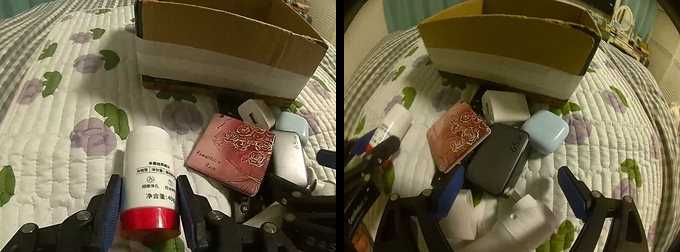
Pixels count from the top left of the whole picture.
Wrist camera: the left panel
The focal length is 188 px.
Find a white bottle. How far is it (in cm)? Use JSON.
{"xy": [147, 167], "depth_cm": 10.9}
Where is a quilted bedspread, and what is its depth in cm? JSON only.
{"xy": [39, 113], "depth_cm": 17.0}
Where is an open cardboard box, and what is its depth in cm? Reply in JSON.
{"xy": [219, 46], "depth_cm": 15.1}
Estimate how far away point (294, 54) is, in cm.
13.4
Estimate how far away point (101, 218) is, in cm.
7.5
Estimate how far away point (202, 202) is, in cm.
9.0
